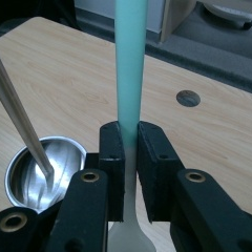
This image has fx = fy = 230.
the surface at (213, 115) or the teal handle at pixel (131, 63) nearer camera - The teal handle at pixel (131, 63).
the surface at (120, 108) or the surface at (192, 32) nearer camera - The surface at (120, 108).
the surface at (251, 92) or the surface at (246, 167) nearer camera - The surface at (246, 167).
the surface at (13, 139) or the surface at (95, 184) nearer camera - The surface at (95, 184).
